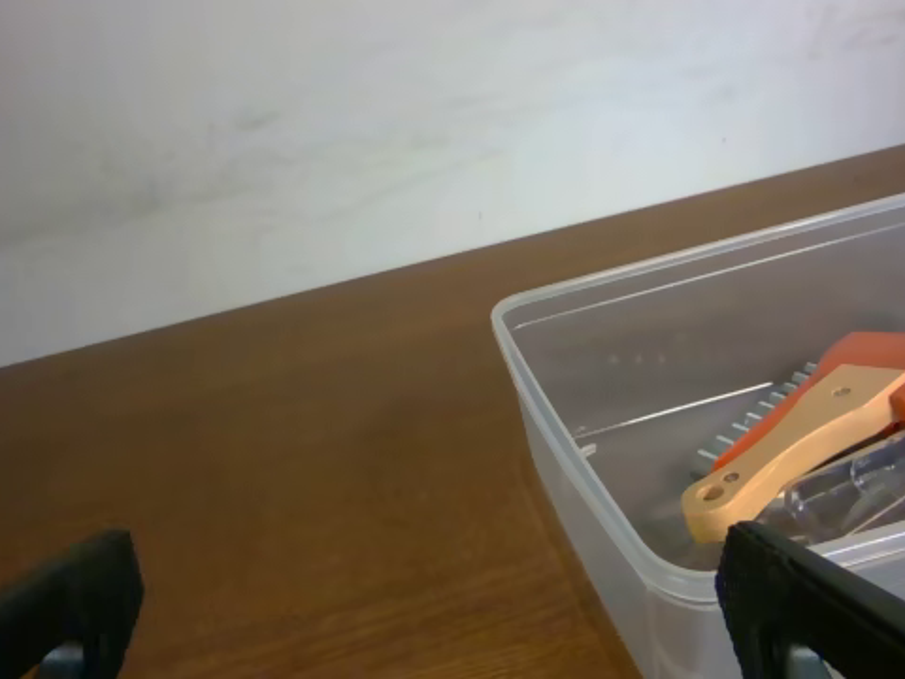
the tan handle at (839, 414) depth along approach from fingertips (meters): 0.171
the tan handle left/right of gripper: right
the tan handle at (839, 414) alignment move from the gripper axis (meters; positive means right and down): (0.191, 0.084)
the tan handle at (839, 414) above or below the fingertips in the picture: above
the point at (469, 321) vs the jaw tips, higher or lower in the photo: higher
